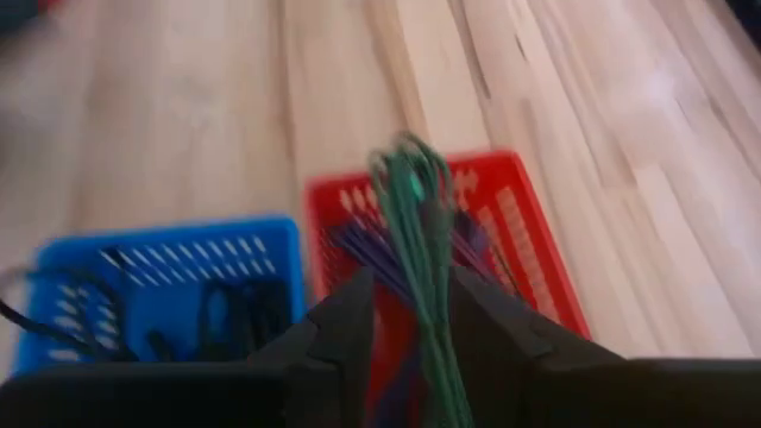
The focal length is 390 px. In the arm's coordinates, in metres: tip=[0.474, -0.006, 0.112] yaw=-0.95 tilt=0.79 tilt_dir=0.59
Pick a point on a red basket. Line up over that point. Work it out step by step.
Red basket: pixel (523, 239)
Where the gripper would land: (388, 336)
Error right in the image: about 0.067 m
Error up in the image: about 0.044 m
Image right, in the arm's axes = (cos(yaw), sin(yaw)) = (cos(-0.95), sin(-0.95)) = (0.582, -0.813)
Image up, in the arm's axes = (-sin(yaw), cos(yaw)) = (0.813, 0.582)
Move = error right * image right + error up * image up = 0.067 * (0.582, -0.813) + 0.044 * (0.813, 0.582) = (0.075, -0.029) m
Goal = tip + move = (0.474, -0.006) + (0.075, -0.029) = (0.549, -0.035) m
Length of the move = sqrt(0.075^2 + (-0.029)^2) = 0.080 m
Lined up already (within 0.02 m)? 0.080 >= 0.02, so no
